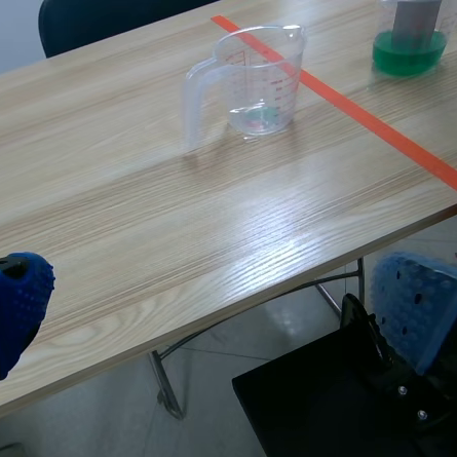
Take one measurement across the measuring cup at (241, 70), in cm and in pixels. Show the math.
Physical size: about 11.0 cm
Edges: (234, 33), (255, 134)
Size in the image = sqrt((255 - 234)^2 + (134 - 33)^2) = 103 px
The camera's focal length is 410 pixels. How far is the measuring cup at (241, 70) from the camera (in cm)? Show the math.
Depth = focal length * physical size / size in the image = 410 * 11.0 / 103 = 43.8 cm
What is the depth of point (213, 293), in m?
0.321
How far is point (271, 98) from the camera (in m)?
0.405
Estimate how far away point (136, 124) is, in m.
0.501
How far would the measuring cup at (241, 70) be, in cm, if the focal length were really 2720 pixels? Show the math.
Depth = focal length * physical size / size in the image = 2720 * 11.0 / 103 = 290.5 cm
